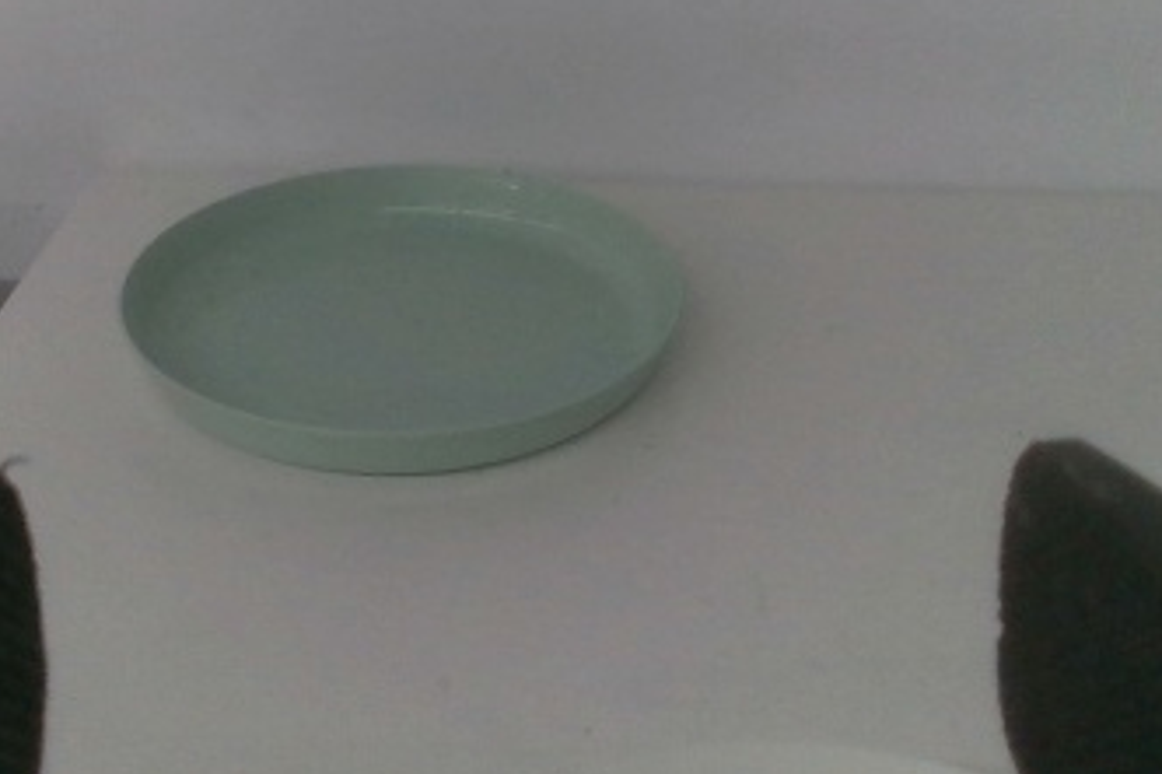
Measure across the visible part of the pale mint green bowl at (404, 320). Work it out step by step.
Physical size ≈ 18.3 cm
Opposite edges: (124, 320), (677, 320)
Size in the image = 677 - 124 = 553 px
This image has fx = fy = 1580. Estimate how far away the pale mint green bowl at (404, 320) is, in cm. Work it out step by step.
Distance from the camera = focal length * physical size / size in the image = 1580 * 18.3 / 553 = 52.3 cm
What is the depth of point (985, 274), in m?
0.568
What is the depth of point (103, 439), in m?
0.482
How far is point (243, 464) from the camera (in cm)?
47.0
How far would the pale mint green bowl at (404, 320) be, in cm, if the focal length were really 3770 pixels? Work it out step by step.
Distance from the camera = focal length * physical size / size in the image = 3770 * 18.3 / 553 = 124.8 cm
